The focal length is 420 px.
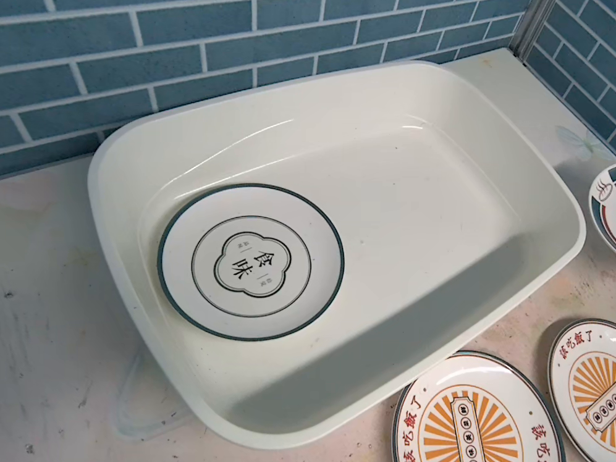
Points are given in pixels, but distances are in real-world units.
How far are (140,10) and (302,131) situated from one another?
7.29 inches

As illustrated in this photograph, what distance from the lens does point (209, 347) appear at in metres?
0.41

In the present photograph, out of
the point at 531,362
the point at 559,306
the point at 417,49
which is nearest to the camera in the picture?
the point at 531,362

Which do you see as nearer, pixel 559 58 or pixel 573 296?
pixel 573 296

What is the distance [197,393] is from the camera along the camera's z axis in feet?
1.00

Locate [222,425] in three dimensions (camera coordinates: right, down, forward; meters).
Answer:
(-0.055, 0.124, 0.294)

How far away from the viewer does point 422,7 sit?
25.04 inches

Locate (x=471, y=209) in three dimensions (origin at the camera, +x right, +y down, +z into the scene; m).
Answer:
(0.222, -0.026, 0.535)

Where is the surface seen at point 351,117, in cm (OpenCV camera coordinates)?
(6.2, -13.7, 56.2)

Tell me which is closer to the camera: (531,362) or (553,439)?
(553,439)

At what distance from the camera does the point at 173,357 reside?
321 mm

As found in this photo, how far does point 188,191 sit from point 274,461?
276mm

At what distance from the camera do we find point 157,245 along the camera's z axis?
457 millimetres

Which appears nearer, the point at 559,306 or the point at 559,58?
the point at 559,306

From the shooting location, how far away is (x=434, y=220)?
1.703 ft

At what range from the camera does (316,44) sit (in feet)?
1.96

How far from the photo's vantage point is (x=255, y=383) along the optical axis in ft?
1.30

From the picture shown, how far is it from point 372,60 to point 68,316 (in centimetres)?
50.8

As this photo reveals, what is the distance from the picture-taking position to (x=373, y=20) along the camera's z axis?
614mm

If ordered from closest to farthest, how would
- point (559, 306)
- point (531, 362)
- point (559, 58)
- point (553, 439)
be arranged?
point (553, 439) → point (531, 362) → point (559, 306) → point (559, 58)

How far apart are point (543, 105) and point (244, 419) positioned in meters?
0.69

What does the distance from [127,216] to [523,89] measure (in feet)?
2.20

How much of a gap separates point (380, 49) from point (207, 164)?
0.34m
